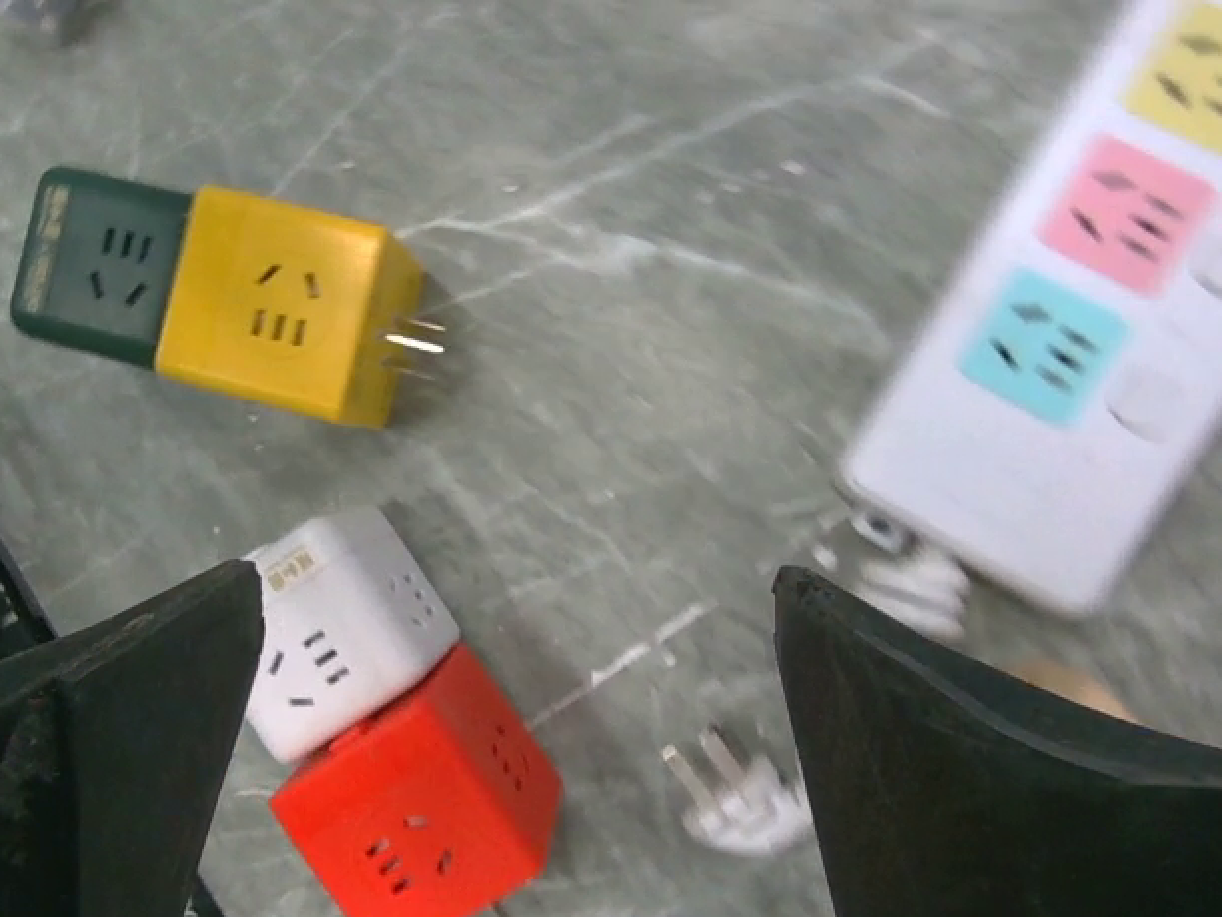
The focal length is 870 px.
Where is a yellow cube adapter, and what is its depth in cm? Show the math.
Position in the image: (280, 284)
Endpoints: (27, 242), (438, 343)
Size in pixels = sqrt((438 - 27)^2 + (343 - 242)^2) = 423 px
True size: about 13.3 cm
Distance = focal length * true size / size in pixels = 870 * 13.3 / 423 = 27.4 cm
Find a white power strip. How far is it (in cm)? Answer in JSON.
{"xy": [1181, 210], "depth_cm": 23.4}
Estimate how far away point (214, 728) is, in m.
0.128
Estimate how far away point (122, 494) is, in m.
0.333
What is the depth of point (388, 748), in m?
0.239
